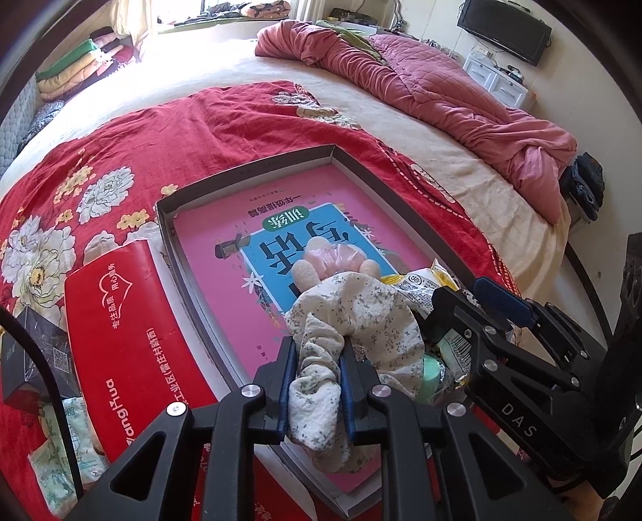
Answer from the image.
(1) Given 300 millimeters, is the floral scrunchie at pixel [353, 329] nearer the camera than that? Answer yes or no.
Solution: yes
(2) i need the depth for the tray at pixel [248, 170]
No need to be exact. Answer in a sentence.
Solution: The depth is 241 millimeters.
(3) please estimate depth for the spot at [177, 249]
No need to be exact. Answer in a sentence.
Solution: Its depth is about 198 millimeters.
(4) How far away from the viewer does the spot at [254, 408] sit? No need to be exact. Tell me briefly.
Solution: Approximately 71 millimeters.
